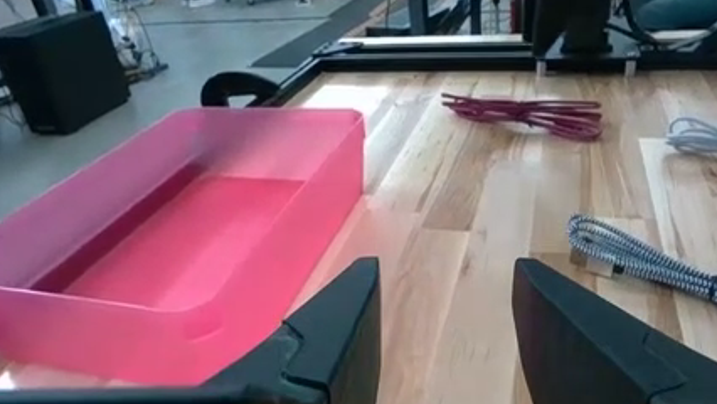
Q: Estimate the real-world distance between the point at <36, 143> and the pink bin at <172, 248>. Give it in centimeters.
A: About 315 centimetres.
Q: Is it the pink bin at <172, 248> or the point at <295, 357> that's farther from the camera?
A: The pink bin at <172, 248>.
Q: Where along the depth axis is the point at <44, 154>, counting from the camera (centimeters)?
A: About 299 centimetres.
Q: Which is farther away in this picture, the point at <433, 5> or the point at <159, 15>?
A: The point at <159, 15>.
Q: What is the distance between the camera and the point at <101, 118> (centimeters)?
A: About 332 centimetres.
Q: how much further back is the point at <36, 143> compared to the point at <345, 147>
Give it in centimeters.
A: About 271 centimetres.
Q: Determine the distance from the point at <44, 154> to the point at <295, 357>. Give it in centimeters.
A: About 335 centimetres.
